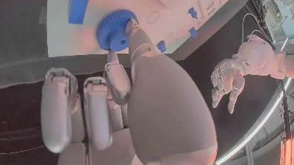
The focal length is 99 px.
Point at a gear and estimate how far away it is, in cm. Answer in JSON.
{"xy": [114, 29], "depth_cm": 11.5}
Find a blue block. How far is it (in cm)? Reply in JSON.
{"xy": [78, 1], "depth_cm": 5.4}
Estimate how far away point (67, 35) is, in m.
0.10
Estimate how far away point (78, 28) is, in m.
0.10
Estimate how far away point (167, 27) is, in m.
0.20
